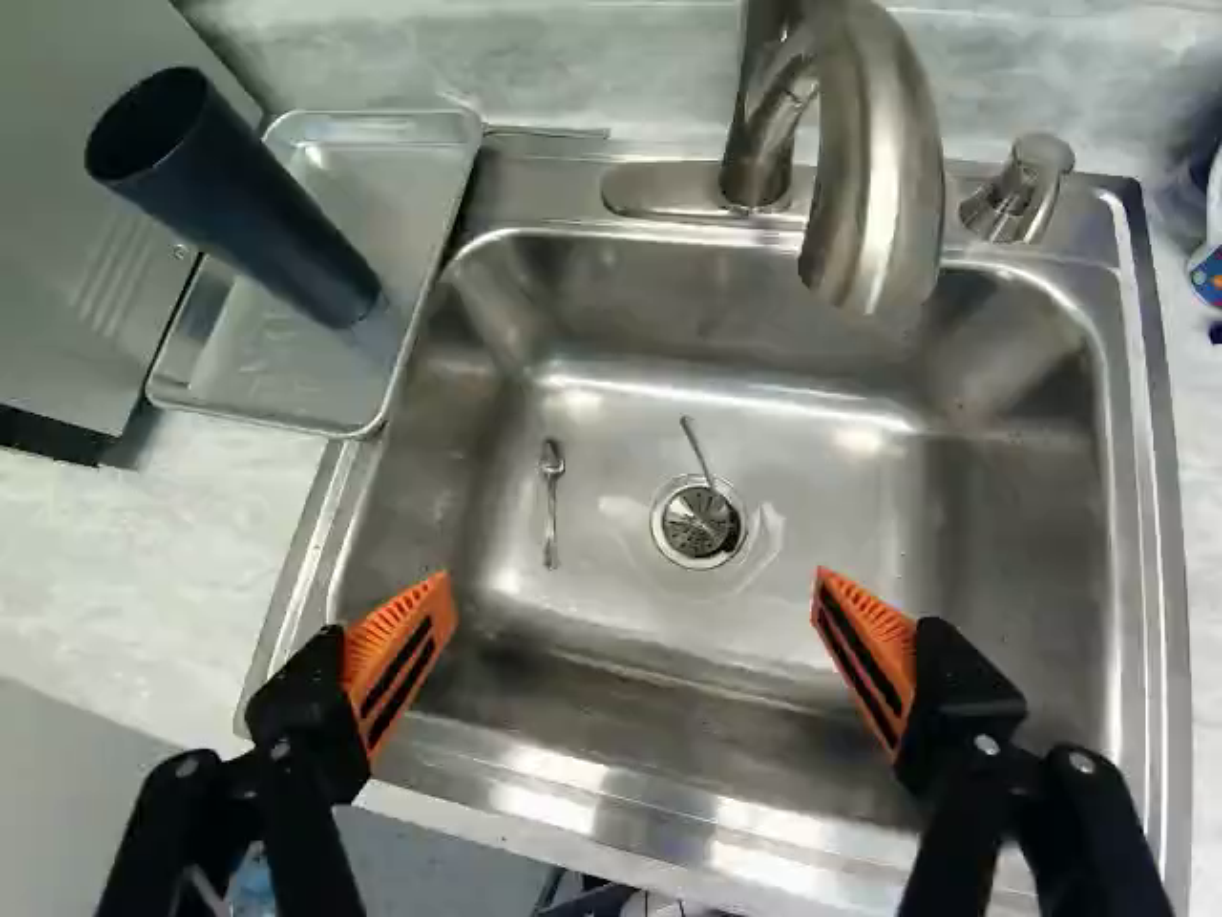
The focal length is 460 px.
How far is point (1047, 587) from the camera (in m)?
0.330
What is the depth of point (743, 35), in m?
0.272
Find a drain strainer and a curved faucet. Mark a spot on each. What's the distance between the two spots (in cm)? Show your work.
Drain strainer: at (697, 520), depth ≈ 53.9 cm
Curved faucet: at (871, 249), depth ≈ 16.1 cm
Offset in the image plane ≈ 13.3 cm
Depth offset = 53.9 − 16.1 = 37.8 cm
Distance = √(offset in the image plane² + depth offset²) = √(13.3² + 37.8²) = 40.1 cm
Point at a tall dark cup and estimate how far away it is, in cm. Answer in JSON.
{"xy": [222, 205], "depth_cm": 27.2}
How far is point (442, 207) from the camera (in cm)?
42.8
